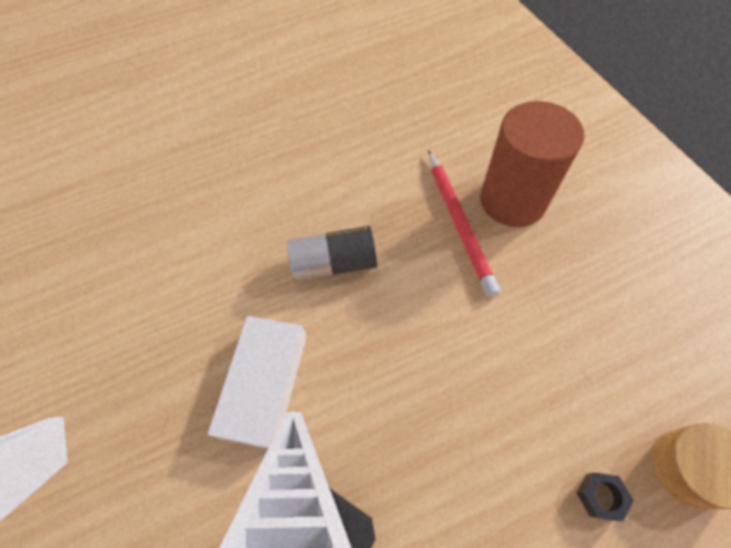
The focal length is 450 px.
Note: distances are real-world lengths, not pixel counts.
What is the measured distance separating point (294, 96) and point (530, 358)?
0.842 feet

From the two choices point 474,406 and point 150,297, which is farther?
point 150,297

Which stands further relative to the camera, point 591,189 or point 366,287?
point 591,189

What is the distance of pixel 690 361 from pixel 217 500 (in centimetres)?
25.9

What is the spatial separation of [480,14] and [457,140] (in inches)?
5.69

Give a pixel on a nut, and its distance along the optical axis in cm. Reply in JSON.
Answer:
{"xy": [617, 493], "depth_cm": 21.2}

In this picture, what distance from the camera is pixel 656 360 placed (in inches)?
9.68

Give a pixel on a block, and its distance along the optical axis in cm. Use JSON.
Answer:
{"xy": [259, 383], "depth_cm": 23.2}

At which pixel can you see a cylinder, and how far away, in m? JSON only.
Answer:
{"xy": [696, 465], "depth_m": 0.203}

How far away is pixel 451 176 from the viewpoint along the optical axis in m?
0.309

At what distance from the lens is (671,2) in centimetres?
136.5

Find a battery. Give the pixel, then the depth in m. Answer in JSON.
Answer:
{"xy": [331, 253], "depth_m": 0.257}

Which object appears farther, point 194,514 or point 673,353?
point 673,353

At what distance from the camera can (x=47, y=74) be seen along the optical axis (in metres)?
0.374

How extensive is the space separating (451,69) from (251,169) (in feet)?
0.580

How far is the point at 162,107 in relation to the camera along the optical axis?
1.151ft

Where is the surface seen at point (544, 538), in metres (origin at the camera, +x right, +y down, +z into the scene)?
(0.084, 0.124, 0.210)

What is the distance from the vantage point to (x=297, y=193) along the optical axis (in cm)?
30.8

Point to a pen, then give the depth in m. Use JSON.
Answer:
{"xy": [464, 229], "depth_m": 0.279}

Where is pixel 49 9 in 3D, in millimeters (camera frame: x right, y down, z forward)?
(-292, -244, 415)

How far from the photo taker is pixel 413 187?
12.03 inches

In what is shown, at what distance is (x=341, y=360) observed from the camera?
0.253m
